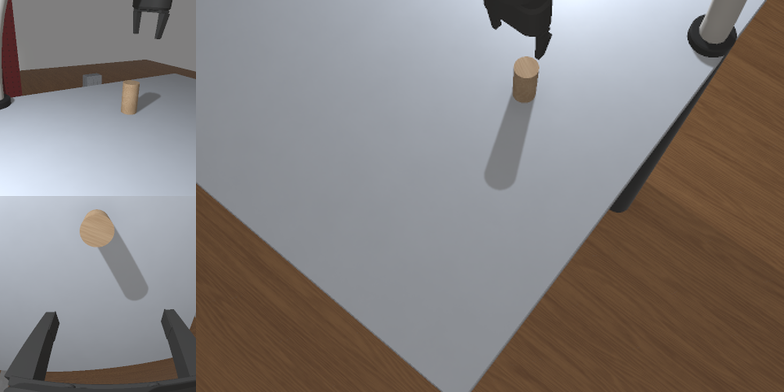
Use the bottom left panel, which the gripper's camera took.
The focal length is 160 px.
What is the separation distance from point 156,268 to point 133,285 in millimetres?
64

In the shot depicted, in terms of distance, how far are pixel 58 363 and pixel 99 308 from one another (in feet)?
1.00

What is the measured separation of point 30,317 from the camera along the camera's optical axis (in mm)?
390

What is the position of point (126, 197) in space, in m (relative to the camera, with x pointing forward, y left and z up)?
(0.234, -0.047, 0.169)

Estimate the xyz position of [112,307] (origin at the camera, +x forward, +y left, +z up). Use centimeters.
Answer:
(37.5, -3.6, -3.2)

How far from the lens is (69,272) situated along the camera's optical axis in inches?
12.54

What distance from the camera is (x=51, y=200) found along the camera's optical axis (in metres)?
0.23

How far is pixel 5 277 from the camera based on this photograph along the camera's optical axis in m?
0.32

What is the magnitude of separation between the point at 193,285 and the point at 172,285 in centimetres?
6.2

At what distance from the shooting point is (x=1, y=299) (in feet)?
1.16

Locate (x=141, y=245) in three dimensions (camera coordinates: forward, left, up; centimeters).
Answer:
(28.7, -8.3, 9.5)

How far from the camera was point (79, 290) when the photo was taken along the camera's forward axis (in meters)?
0.34

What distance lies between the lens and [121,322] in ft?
1.34

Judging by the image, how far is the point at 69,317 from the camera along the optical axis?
1.285 feet

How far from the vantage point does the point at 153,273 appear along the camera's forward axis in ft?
1.06
